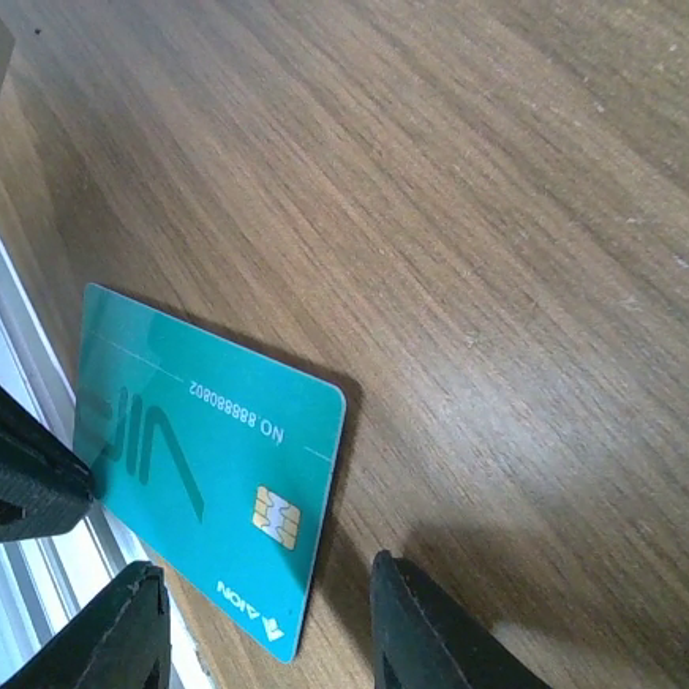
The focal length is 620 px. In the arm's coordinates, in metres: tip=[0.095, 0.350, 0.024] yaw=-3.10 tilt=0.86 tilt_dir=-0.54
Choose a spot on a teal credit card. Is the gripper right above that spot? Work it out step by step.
Teal credit card: at (207, 441)
Spot straight below the gripper: (331, 571)
Offset right in the picture ≈ -0.030 m
Offset up in the picture ≈ 0.019 m
Picture right, in the arm's axes = (cos(yaw), sin(yaw)) = (cos(-3.10), sin(-3.10)) = (-0.999, -0.042)
Picture up, in the arm's axes = (-sin(yaw), cos(yaw)) = (0.042, -0.999)
Move = offset right * picture right + offset up * picture up = -0.030 * (-0.999, -0.042) + 0.019 * (0.042, -0.999) = (0.031, -0.018) m
New position = tip + move = (0.095, 0.350) + (0.031, -0.018) = (0.126, 0.332) m
Length of the move = sqrt(0.031^2 + (-0.018)^2) = 0.036 m
Lined up (within 0.02 m)? 0.036 >= 0.02, so no
